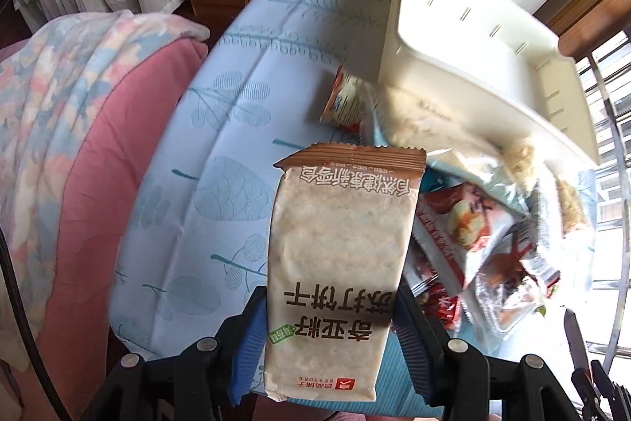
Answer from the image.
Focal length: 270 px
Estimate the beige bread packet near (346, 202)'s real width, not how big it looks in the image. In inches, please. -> 2.2 in
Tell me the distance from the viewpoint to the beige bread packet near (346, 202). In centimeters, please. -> 10.6 cm
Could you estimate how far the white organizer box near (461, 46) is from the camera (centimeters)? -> 30.4 cm
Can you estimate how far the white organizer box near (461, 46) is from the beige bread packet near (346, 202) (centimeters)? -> 37.4 cm
